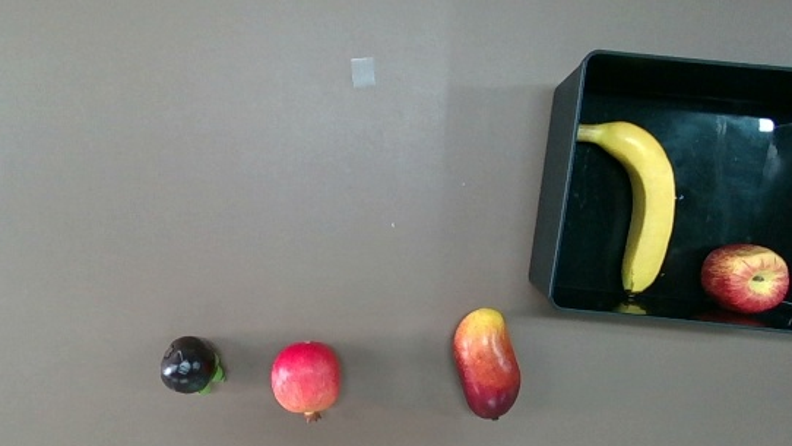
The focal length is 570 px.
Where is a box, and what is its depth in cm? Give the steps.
Pixel: (722, 116)
Opposite edges: (660, 317), (684, 58)
Size in the image = sqrt((684 - 660)^2 + (317 - 58)^2) = 260 px
True size ≈ 25.3 cm
Distance = focal length * true size / size in the image = 570 * 25.3 / 260 = 55.5 cm
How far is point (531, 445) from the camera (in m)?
0.661
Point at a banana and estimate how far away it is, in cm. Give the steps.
Pixel: (627, 144)
Opposite edges: (615, 122), (660, 267)
Size in the image = sqrt((660 - 615)^2 + (267 - 122)^2) = 152 px
True size ≈ 16.0 cm
Distance = focal length * true size / size in the image = 570 * 16.0 / 152 = 60.0 cm
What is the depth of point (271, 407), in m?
0.666
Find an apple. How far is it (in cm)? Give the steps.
Pixel: (744, 277)
Opposite edges: (745, 244), (745, 312)
Size in the image = 312 - 244 = 68 px
True size ≈ 6.9 cm
Distance = focal length * true size / size in the image = 570 * 6.9 / 68 = 57.8 cm
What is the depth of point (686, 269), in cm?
62.8
